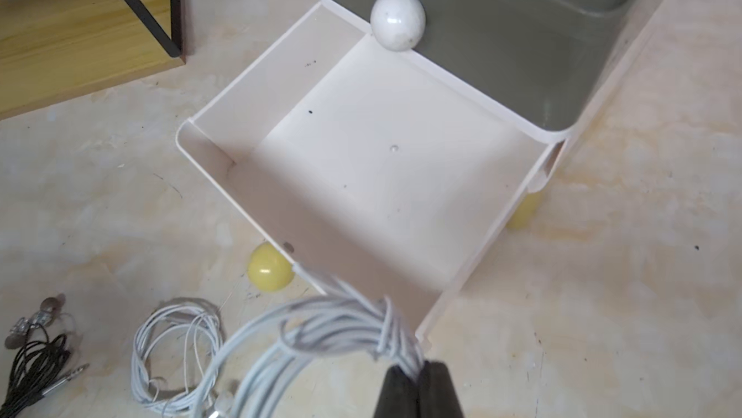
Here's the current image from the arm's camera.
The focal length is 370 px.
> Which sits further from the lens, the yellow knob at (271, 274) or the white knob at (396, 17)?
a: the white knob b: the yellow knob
b
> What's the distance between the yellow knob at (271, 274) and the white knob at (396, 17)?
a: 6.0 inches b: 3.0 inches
a
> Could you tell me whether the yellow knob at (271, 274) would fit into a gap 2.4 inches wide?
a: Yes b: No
a
